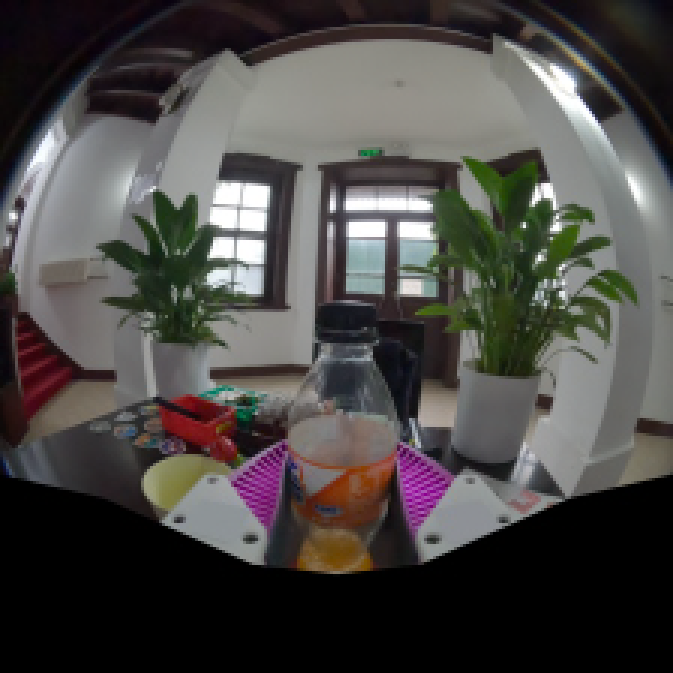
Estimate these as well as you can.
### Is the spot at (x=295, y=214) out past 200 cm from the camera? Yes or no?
Yes

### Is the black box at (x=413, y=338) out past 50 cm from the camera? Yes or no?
Yes

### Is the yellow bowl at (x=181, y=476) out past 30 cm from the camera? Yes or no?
No

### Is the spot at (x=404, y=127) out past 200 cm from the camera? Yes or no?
Yes

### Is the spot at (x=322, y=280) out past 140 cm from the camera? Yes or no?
Yes

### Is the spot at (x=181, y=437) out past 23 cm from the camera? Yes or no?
Yes

